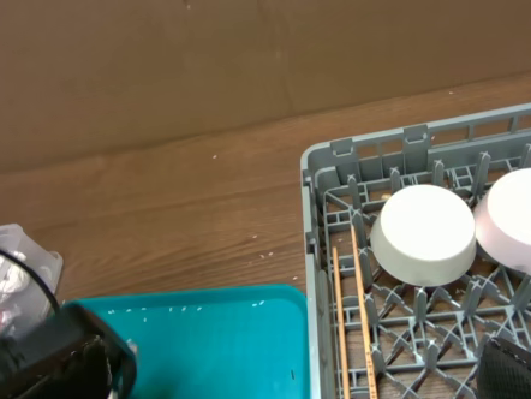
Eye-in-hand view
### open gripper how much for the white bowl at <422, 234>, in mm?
106 millimetres.

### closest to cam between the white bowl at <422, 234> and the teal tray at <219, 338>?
The white bowl.

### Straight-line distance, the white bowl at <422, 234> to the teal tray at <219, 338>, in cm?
28.7 centimetres.

